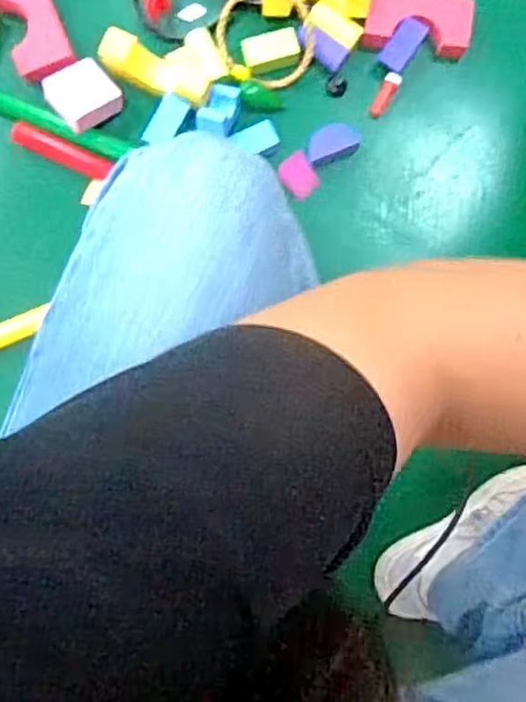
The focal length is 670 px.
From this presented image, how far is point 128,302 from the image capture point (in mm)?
382

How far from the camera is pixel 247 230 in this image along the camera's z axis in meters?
0.388

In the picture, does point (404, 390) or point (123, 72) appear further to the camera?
point (123, 72)

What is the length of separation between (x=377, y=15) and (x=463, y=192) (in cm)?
26.7

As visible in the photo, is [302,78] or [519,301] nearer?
[519,301]

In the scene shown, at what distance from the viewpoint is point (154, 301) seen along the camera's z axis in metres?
0.379

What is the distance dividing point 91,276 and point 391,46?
0.670 metres

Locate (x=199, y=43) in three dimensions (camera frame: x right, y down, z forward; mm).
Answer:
(-85, -412, 868)

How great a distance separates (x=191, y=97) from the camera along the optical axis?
86.2 cm

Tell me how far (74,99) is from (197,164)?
55.1 cm

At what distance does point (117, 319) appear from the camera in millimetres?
382

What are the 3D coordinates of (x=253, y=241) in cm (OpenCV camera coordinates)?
(-0.5, -6.5, 39.0)

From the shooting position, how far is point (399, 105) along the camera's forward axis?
892mm

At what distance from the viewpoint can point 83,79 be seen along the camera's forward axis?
33.81 inches

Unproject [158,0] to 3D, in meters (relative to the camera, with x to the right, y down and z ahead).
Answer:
(-0.141, -0.472, 0.871)

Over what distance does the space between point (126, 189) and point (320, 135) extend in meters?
0.540

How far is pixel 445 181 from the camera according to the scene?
35.35 inches

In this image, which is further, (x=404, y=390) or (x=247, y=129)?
(x=247, y=129)

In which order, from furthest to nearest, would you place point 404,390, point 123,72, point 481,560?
point 123,72 → point 481,560 → point 404,390

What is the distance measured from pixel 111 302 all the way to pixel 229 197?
91mm

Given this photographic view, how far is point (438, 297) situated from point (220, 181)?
198 mm

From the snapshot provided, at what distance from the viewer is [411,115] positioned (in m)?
0.896

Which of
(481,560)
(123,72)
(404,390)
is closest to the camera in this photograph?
(404,390)
